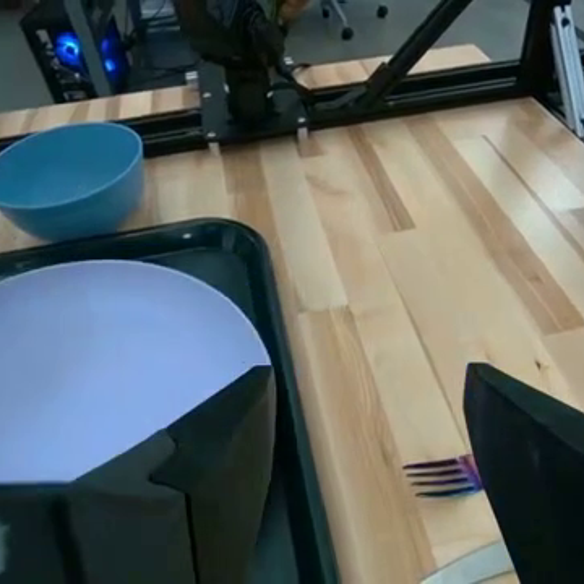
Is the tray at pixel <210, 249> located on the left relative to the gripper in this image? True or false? true
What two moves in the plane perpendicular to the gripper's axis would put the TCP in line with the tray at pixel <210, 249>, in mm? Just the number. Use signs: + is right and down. [-122, 72]
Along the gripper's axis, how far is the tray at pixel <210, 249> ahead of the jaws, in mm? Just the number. 389
